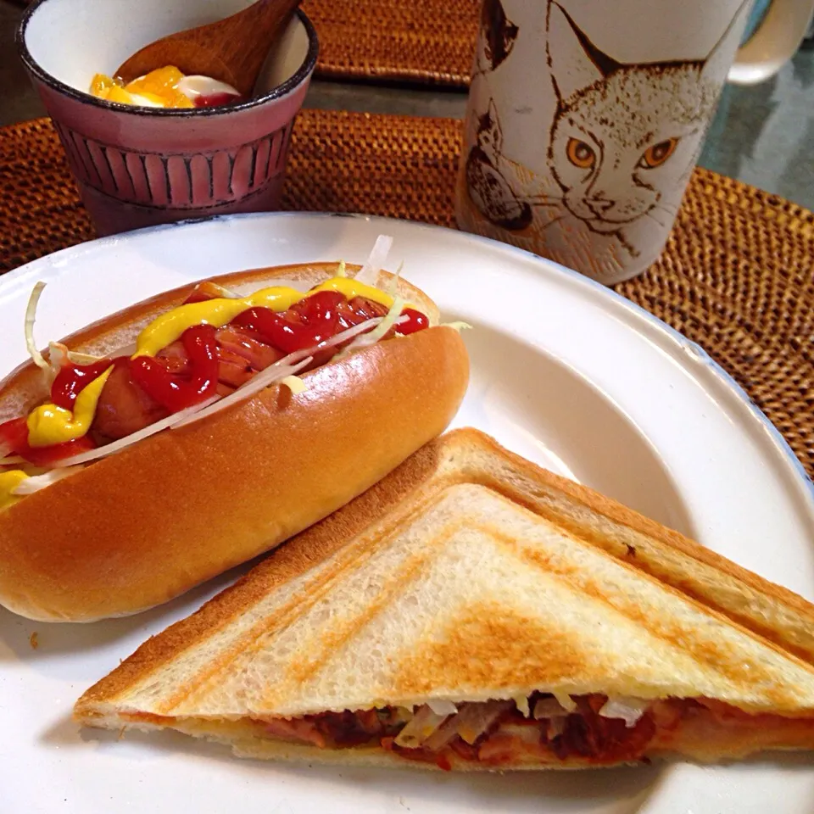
distance between the yellow mustard drizzle seen at (166,334) and the surface at (6,444) = 5.2 cm
the surface at (6,444) depth estimate = 29.4 cm
viewer distance to the yellow mustard drizzle seen at (166,334) = 30.7 cm
the surface at (493,395) to the surface at (6,449) depth separation = 8.2 cm
camera range to the surface at (527,203) = 37.9 cm
range the surface at (493,395) to the surface at (527,203) = 6.7 cm
